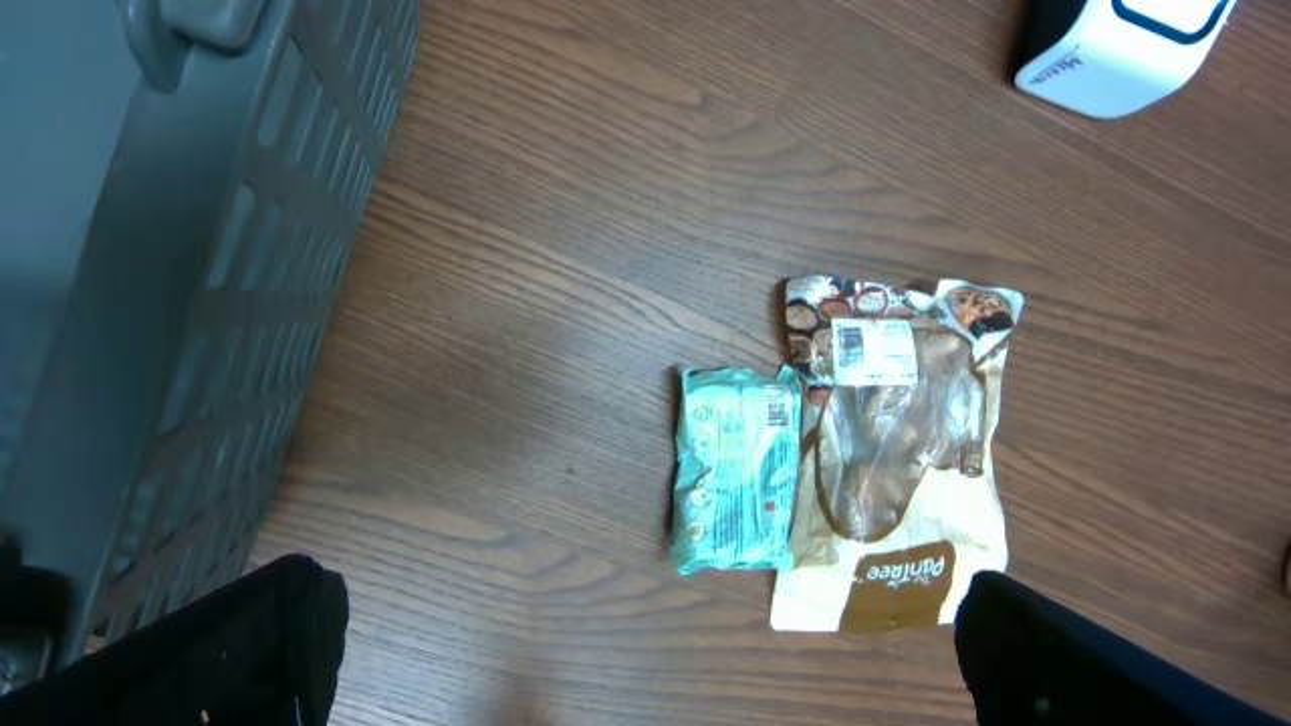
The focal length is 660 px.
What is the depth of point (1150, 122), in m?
0.454
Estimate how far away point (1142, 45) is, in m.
0.376
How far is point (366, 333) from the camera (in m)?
0.361
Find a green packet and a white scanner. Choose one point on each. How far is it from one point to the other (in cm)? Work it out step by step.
Green packet: at (741, 406), depth ≈ 38.1 cm
White scanner: at (1114, 51), depth ≈ 37.9 cm
Offset in the image plane ≈ 30.1 cm
Depth offset = 38.1 − 37.9 = 0.2 cm
Distance = √(offset in the image plane² + depth offset²) = √(30.1² + 0.2²) = 30.1 cm
